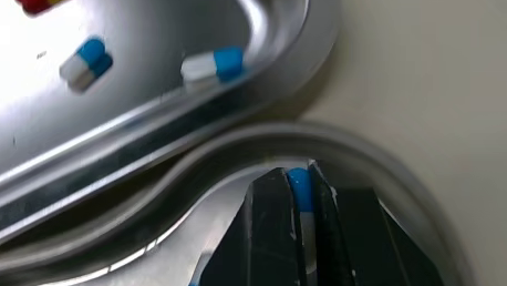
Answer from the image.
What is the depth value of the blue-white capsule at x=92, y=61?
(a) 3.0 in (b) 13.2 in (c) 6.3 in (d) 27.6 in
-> c
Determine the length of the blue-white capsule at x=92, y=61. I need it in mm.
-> 19 mm
